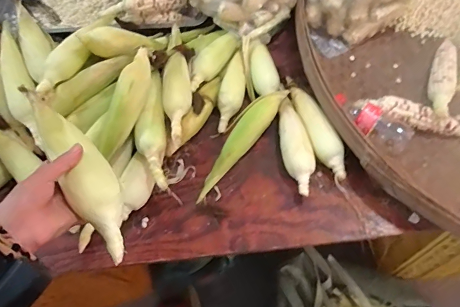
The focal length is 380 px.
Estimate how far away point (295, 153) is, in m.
0.73
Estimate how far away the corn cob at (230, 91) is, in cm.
81.7
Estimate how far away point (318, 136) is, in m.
0.74
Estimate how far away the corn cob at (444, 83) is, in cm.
80.3
